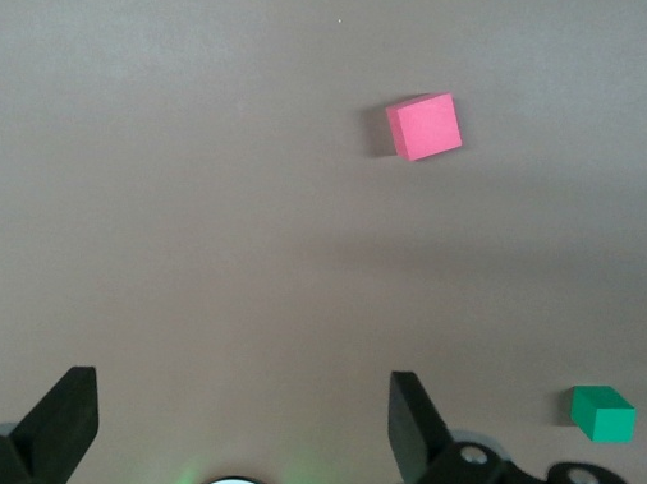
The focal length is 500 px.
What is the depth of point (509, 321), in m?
0.650
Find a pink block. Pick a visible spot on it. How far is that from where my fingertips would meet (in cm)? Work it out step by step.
Where the fingertips would meet: pixel (244, 399), depth ≈ 16.4 cm
Pink block: pixel (422, 123), depth ≈ 53.4 cm
Forward = object depth - fingertip depth = 53.4 - 16.4 = 37.0 cm
Right of the fingertips ≈ 16.9 cm
Down from the fingertips ≈ -15.9 cm
Distance = sqrt(forward^2 + right^2 + down^2) = sqrt(37.0^2 + 16.9^2 + (-15.9)^2) = 43.7 cm
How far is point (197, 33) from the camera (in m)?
0.574
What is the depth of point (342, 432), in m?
0.694
